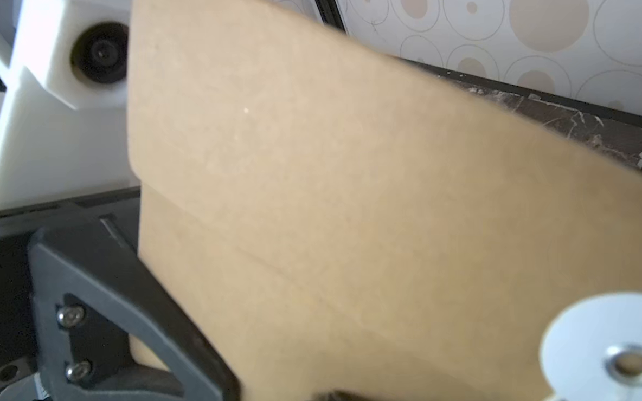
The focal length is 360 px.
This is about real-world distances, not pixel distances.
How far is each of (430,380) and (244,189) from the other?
0.176ft

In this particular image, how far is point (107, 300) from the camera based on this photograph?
110mm

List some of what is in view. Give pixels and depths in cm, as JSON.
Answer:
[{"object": "big white disc", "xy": [637, 367], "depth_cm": 5.3}]

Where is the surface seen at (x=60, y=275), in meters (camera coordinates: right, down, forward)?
(-0.082, 0.022, 0.114)

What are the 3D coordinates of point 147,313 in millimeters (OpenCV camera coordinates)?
(-52, 31, 108)

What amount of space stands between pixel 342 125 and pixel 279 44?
1.8 centimetres

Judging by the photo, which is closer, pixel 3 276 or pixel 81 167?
pixel 3 276

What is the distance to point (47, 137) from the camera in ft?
0.40

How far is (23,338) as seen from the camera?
0.13 meters

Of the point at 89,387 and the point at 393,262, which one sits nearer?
the point at 393,262

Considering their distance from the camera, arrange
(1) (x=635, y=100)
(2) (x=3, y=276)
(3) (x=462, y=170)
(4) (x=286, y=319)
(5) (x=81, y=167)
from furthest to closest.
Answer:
(1) (x=635, y=100) → (5) (x=81, y=167) → (2) (x=3, y=276) → (4) (x=286, y=319) → (3) (x=462, y=170)

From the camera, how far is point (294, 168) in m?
0.07

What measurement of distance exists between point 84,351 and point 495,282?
0.13 metres

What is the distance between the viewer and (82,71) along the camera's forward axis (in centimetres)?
11.1

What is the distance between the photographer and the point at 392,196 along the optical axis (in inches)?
2.53

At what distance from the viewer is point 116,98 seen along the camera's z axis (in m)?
0.12

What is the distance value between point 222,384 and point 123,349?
0.06 m

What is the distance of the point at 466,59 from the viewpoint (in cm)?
64.9
